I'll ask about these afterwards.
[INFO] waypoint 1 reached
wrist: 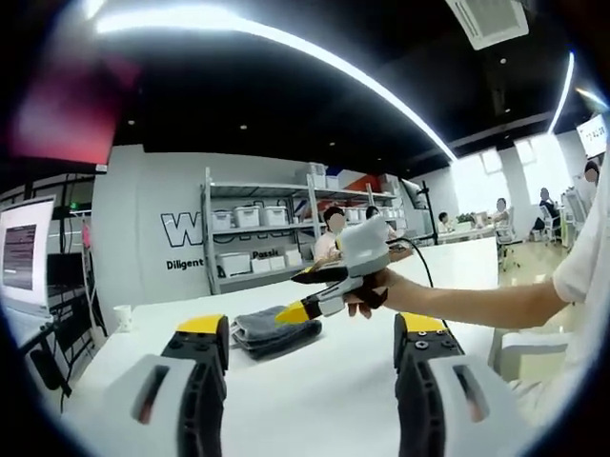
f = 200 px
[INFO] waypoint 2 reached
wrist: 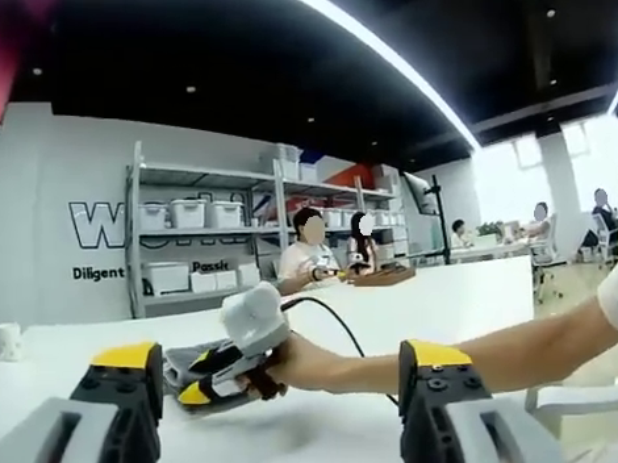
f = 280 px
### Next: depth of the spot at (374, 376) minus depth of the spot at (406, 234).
-16 ft

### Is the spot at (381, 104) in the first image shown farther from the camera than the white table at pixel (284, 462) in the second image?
yes

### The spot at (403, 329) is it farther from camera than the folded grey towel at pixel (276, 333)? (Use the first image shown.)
no

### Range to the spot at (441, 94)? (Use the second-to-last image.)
8 ft

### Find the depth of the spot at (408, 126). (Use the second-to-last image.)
11 ft

